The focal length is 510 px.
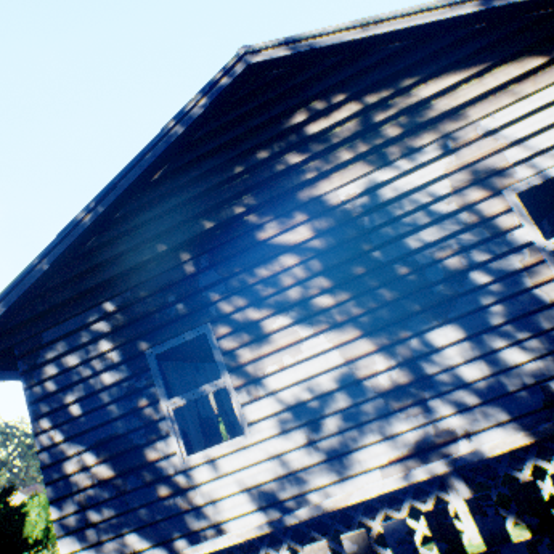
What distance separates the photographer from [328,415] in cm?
649

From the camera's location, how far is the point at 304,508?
630 cm

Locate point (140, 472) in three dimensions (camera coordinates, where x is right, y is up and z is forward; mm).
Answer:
(-1855, -2593, 6868)

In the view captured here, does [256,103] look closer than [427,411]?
No

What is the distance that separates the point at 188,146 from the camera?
24.6 ft

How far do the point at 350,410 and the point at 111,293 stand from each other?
369 centimetres

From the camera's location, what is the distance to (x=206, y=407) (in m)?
13.6

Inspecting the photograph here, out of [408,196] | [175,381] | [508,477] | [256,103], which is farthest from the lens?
[175,381]

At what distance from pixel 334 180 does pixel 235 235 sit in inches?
60.3

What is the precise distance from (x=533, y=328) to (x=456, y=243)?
1.23m

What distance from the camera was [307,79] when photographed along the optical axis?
7.25 m

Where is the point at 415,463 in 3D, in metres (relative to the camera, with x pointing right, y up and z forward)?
(1.50, -2.07, 6.21)

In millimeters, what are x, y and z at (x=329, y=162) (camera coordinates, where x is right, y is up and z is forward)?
(676, 1556, 6984)

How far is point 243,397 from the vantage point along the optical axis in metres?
6.74

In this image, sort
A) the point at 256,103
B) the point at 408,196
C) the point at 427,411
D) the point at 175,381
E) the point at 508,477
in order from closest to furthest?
the point at 427,411 < the point at 408,196 < the point at 256,103 < the point at 508,477 < the point at 175,381

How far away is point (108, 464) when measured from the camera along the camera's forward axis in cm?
698

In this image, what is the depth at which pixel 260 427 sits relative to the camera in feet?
21.7

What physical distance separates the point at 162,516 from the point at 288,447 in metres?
1.89

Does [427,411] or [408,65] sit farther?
[408,65]

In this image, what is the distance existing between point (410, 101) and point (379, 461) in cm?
450

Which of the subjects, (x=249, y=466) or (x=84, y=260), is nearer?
(x=249, y=466)

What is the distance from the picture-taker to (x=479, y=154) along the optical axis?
259 inches

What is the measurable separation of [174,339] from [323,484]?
2594mm
